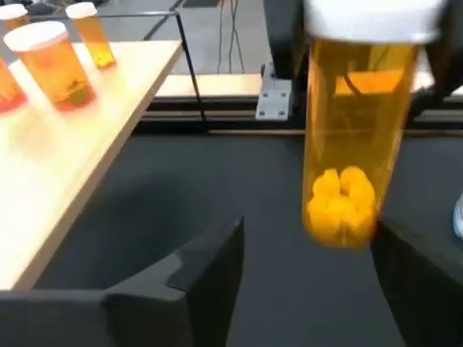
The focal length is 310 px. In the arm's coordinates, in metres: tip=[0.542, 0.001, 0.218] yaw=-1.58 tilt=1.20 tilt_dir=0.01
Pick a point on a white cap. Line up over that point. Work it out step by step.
White cap: at (353, 20)
Spot straight below the gripper: (306, 231)
Gap right in the picture ~ 0.008 m
Gap up in the picture ~ -0.006 m, after correcting for the viewing angle (in raw pixels, the point is above the landing spot)
Picture right, in the arm's axes = (cos(yaw), sin(yaw)) = (cos(-1.58), sin(-1.58)) = (-0.009, -1.000)
Picture up, in the arm's axes = (-sin(yaw), cos(yaw)) = (1.000, -0.009)
Move = gap right * picture right + gap up * picture up = 0.008 * (-0.009, -1.000) + (-0.006) * (1.000, -0.009) = (-0.006, -0.008) m
Goal = tip + move = (0.542, 0.001) + (-0.006, -0.008) = (0.536, -0.007) m
Length of the move = sqrt((-0.006)**2 + (-0.008)**2) = 0.010 m
Lined up before moving (within 0.02 m)? 0.010 < 0.02, so yes
